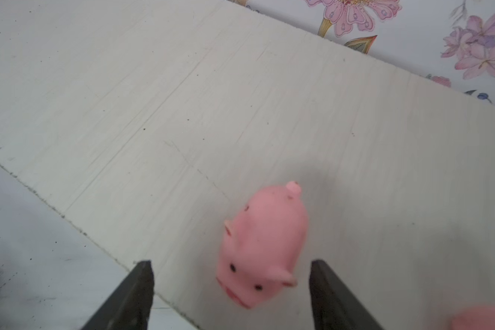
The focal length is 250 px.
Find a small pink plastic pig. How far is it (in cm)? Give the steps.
Position in the image: (265, 235)
Edge pixels: (223, 236), (301, 250)
Apparent span = √((301 − 223)² + (250 − 236)²) = 79 px
Physical span ≈ 3.1 cm
Depth = focal length × physical span ÷ apparent span = 250 × 3.1 ÷ 79 = 9.8 cm
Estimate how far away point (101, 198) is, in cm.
13.0
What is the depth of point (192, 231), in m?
0.123
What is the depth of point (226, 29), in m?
0.206
